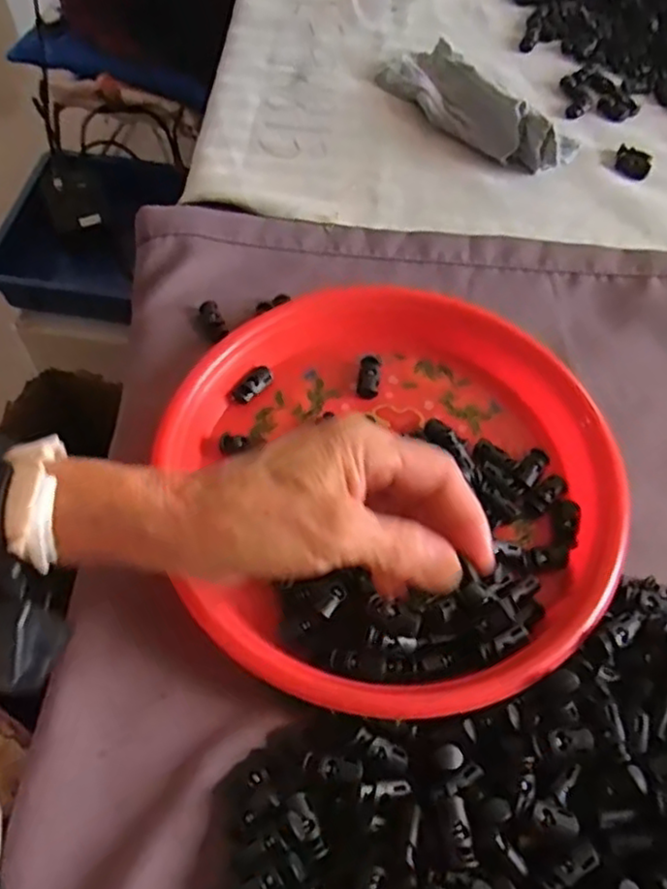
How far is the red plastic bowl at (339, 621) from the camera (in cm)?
39.2
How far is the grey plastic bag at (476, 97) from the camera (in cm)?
56.5
